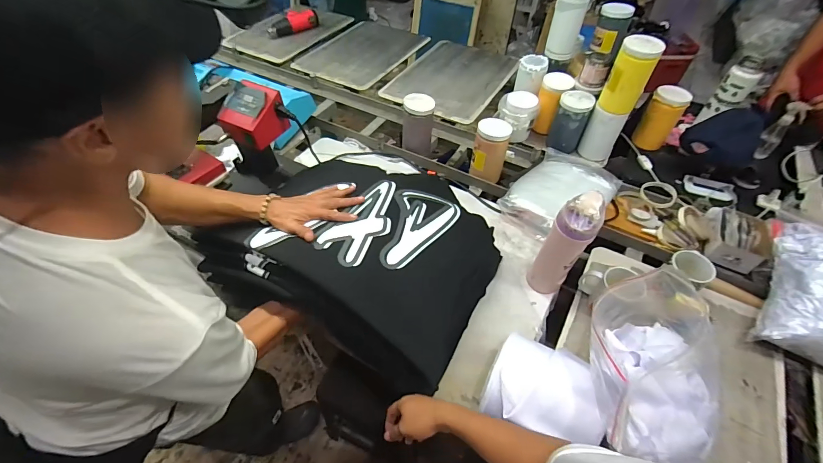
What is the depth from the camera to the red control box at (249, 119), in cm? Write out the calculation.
Edge pixels: (236, 85), (283, 133)
True span across the view: about 16.3 cm
Apparent span = sqrt((283 - 236)^2 + (133 - 85)^2) = 67 px
Focal length: about 360 px
Depth = focal length * true span / apparent span = 360 * 16.3 / 67 = 87.6 cm
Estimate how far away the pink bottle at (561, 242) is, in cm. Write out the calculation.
Edge pixels: (597, 191), (536, 292)
True span across the view: about 24.7 cm
Apparent span = sqrt((597 - 536)^2 + (292 - 191)^2) = 118 px
Depth = focal length * true span / apparent span = 360 * 24.7 / 118 = 75.4 cm
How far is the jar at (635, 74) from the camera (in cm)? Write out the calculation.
Edge pixels: (648, 35), (610, 113)
True span across the view: about 23.0 cm
Apparent span = sqrt((648 - 610)^2 + (113 - 35)^2) = 87 px
Depth = focal length * true span / apparent span = 360 * 23.0 / 87 = 95.2 cm
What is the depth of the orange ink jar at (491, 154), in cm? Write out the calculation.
Edge pixels: (497, 118), (481, 179)
True span across the view: about 18.3 cm
Apparent span = sqrt((497 - 481)^2 + (179 - 118)^2) = 63 px
Depth = focal length * true span / apparent span = 360 * 18.3 / 63 = 104.6 cm
